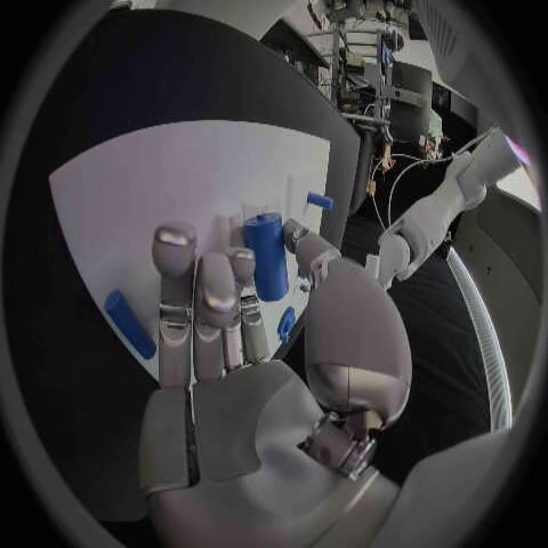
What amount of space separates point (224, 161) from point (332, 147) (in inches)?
11.41

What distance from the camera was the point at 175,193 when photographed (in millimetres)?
93

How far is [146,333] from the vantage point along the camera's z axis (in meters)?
0.10

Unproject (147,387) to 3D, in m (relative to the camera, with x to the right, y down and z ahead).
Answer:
(-0.132, 0.099, 0.116)

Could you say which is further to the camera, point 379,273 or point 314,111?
point 379,273

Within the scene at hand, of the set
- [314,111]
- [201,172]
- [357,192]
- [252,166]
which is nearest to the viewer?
[201,172]

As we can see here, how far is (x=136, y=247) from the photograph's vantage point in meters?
0.08

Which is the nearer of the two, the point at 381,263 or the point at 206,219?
the point at 206,219

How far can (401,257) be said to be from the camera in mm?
266

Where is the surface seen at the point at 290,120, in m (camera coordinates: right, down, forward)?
(0.027, -0.158, 0.159)

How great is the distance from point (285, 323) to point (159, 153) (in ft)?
1.07

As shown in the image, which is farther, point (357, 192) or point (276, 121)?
point (357, 192)

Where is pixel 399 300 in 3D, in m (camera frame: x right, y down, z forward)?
(1.215, 0.205, 1.129)

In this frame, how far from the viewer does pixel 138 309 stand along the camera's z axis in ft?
0.31

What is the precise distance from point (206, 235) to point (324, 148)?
10.43 inches

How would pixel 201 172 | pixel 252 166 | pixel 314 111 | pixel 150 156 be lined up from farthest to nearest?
pixel 314 111 > pixel 252 166 > pixel 201 172 > pixel 150 156

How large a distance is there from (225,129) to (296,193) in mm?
136

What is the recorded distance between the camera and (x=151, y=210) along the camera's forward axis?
83 mm

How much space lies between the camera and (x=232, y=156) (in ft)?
0.39

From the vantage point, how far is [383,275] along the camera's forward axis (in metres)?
0.31

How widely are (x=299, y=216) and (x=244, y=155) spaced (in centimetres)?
13.5

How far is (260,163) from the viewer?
14.7cm

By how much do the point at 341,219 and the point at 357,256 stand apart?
4.555 feet
